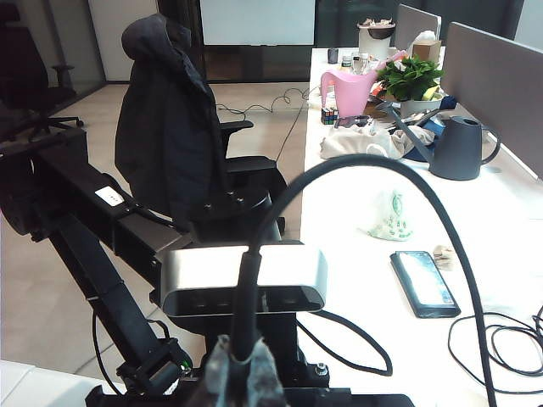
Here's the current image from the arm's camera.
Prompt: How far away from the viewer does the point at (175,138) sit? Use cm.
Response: Depth: 148.8 cm.

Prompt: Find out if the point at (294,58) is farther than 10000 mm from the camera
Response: No.

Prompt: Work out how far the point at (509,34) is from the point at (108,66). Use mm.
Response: 4681 mm

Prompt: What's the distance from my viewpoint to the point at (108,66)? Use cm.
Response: 514.4 cm or so.

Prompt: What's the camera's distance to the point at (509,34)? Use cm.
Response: It's about 364.7 cm away.

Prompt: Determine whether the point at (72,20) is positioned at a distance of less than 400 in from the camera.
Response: Yes.

